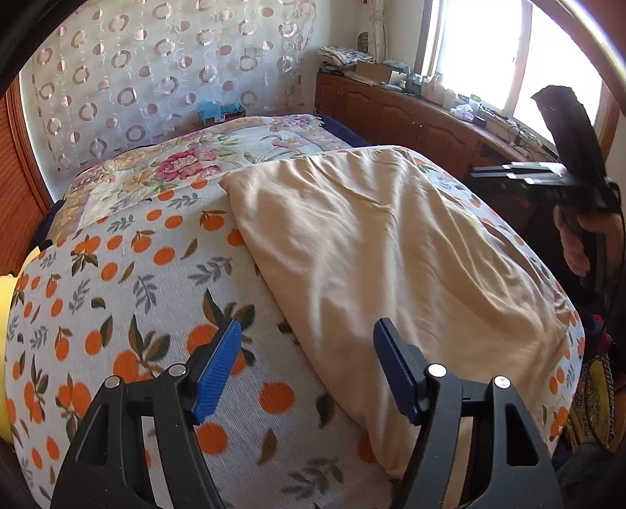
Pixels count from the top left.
Length of the straight line joining the orange-print blanket at (137, 294) and the wooden cabinet at (391, 113)?
approx. 65.9 in

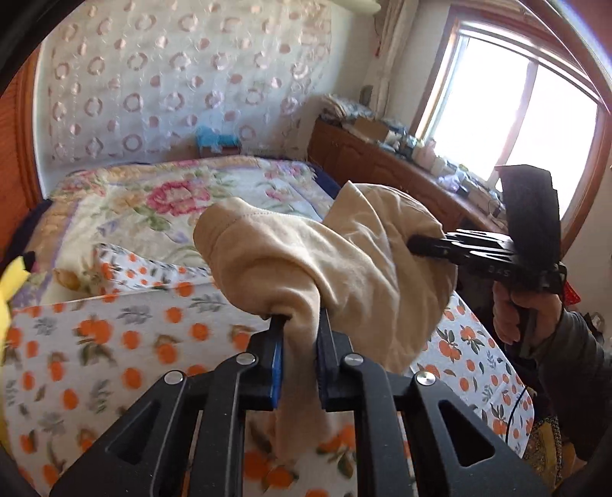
Length of the straight line joining the orange-print cloth at (114, 343) and point (157, 362)?
approx. 2.0 in

